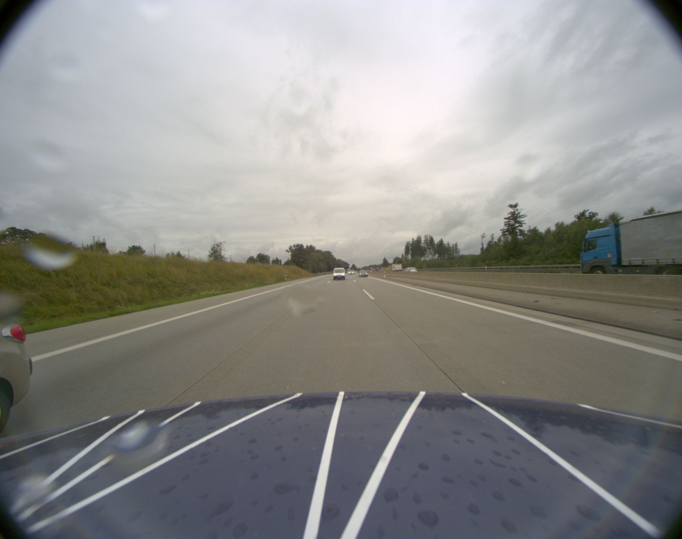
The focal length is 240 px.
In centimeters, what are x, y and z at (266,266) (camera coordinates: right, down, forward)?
(-1602, -109, 5045)

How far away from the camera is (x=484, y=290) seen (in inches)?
557

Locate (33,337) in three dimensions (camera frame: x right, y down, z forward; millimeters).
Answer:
(-3366, 713, 2611)

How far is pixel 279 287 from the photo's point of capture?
24.2 metres

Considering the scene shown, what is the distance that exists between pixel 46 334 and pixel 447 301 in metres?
12.0

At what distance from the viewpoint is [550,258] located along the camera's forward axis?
53825 mm

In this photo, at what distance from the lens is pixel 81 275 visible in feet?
44.9

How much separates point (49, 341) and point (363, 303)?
9.75 metres

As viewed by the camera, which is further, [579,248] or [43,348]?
[579,248]

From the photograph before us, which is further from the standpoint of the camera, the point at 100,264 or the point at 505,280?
the point at 100,264

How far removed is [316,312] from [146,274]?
16.3m

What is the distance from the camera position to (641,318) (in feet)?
20.9

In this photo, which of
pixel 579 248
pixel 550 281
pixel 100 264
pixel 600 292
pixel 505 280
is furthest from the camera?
pixel 579 248

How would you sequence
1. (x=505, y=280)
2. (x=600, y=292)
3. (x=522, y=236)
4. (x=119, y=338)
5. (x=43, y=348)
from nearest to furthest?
(x=43, y=348) < (x=119, y=338) < (x=600, y=292) < (x=505, y=280) < (x=522, y=236)

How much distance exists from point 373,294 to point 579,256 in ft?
200

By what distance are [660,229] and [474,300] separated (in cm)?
1254

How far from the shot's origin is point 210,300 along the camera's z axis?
1495 cm

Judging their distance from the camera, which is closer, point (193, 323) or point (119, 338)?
point (119, 338)

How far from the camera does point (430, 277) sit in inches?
941

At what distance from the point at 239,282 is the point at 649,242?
3511 cm

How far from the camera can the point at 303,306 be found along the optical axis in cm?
1122

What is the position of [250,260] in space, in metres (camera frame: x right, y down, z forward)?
(-16.60, -2.03, 43.38)

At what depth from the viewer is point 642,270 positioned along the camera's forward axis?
14455 millimetres
